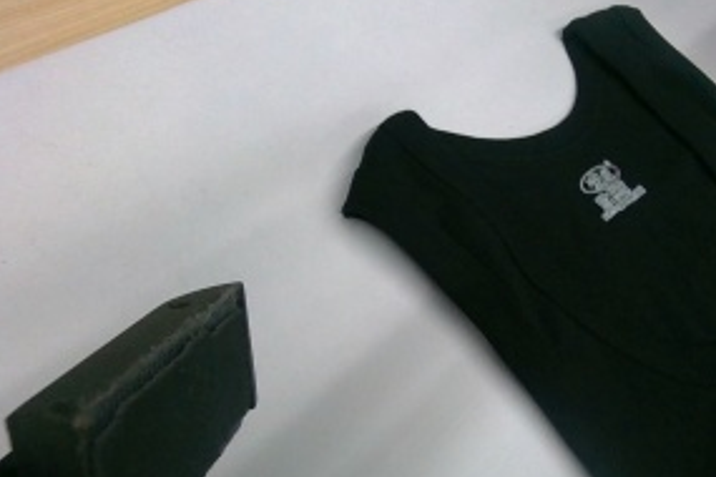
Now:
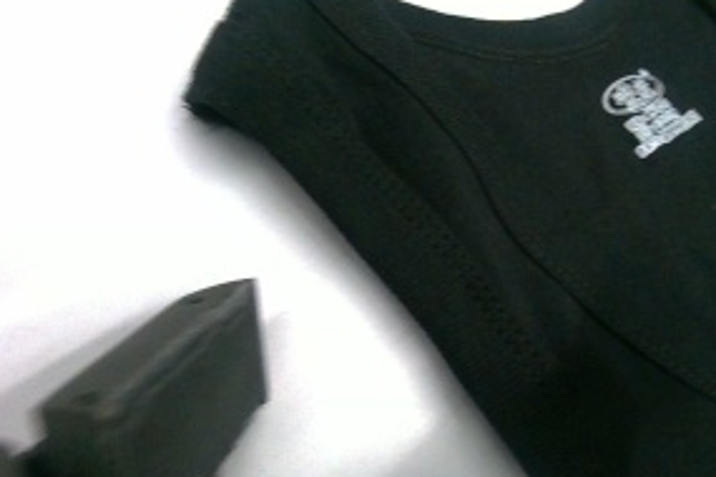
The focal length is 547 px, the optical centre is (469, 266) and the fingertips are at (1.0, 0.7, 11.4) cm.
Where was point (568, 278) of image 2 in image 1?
[559, 299]
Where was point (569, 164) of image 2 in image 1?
[558, 229]
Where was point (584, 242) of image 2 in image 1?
[569, 276]
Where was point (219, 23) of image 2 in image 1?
[358, 169]
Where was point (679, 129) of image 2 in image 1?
[630, 200]
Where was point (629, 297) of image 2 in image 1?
[597, 308]
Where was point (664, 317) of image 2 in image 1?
[619, 319]
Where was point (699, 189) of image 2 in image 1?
[643, 239]
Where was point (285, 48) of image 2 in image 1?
[395, 178]
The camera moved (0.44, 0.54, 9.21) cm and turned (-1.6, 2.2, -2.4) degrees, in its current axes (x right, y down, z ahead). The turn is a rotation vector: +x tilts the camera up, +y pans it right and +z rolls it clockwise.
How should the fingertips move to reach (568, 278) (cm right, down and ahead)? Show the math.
In image 1: (559, 299)
Lens distortion: small
Without the rotation = (559, 299) rotated by (1.6, -2.2, 2.4) degrees = (536, 287)
Disparity in x = 536 - 568 = -32 px
Pixels from centre = 536 - 469 = 67 px
Depth = (focal length × move right - pixels from centre × move ahead) / disparity = (547 × 0.44 - 67 × 9.21) / (-32) = (240.68 - 617.07) / (-32) = -376.39 / (-32) = 11.8 cm
Right of the camera = (x - centre x) × depth / focal length = (568 - 469) × 11.8 / 547 = 2.1 cm
Down from the camera = (y - centre y) × depth / focal length = (278 - 266) × 11.8 / 547 = 0.3 cm
From the fingertips = (right, down, depth) - fingertips = (2.1, 0.3, 11.8) - (1.0, 0.7, 11.4) = (1.1, -0.4, 0.4) cm
Between the fingers? maybe
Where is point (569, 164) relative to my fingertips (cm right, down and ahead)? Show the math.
In image 1: (558, 229)
Lens distortion: small
Without the rotation = (558, 229) rotated by (1.6, -2.2, 2.4) degrees = (539, 217)
Disparity in y = 217 - 164 = 53 px
Pixels from centre = 217 - 266 = -49 px
Depth = (focal length × move down - pixels from centre × move ahead) / disparity = (547 × 0.54 - (-49) × 9.21) / 53 = (295.38 - (-451.29)) / 53 = 746.67 / 53 = 14.1 cm
Right of the camera = (x - centre x) × depth / focal length = (569 - 469) × 14.1 / 547 = 2.6 cm
Down from the camera = (y - centre y) × depth / focal length = (164 - 266) × 14.1 / 547 = -2.6 cm
From the fingertips = (right, down, depth) - fingertips = (2.6, -2.6, 14.1) - (1.0, 0.7, 11.4) = (1.6, -3.3, 2.7) cm
Between the fingers? no
